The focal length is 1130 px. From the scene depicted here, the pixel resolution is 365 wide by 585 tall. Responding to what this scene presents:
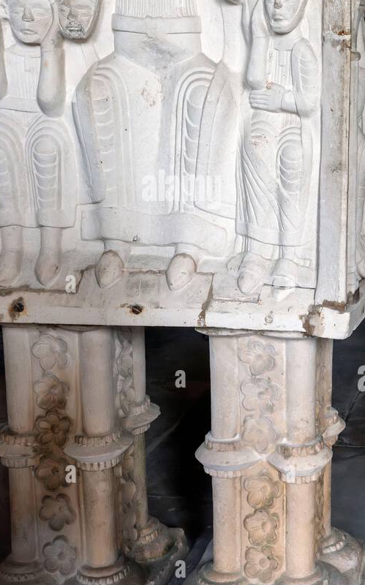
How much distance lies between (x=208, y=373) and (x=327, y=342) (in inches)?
107

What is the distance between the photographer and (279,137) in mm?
3219

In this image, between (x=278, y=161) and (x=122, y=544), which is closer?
(x=278, y=161)

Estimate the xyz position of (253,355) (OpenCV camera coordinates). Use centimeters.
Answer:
(21, 19, 343)

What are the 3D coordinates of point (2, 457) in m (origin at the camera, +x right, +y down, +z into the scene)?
(-0.59, 0.54, 3.72)

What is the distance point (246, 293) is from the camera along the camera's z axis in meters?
3.30

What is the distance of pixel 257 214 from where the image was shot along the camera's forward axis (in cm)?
328

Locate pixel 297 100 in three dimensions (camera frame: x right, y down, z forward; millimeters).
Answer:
(323, -539, 3149)

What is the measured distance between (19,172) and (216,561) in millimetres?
1355

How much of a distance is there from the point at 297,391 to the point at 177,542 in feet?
3.11

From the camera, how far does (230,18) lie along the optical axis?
3229mm

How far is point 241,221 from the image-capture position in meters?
3.33

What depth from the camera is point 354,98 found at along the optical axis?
3263mm

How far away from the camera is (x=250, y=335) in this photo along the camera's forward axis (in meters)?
3.40

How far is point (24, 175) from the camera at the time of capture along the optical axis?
11.3ft

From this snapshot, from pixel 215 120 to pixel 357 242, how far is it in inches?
25.3

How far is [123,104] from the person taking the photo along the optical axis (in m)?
3.34

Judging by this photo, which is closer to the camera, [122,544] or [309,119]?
[309,119]

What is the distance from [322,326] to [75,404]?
2.83 ft

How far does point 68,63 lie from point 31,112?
187 millimetres
